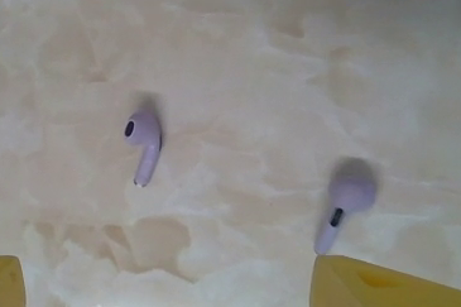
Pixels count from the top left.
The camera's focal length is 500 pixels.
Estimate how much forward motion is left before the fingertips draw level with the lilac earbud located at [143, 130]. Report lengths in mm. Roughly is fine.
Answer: ~108 mm.
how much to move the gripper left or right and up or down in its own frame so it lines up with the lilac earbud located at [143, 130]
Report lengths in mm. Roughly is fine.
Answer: Left 9 mm, down 31 mm.
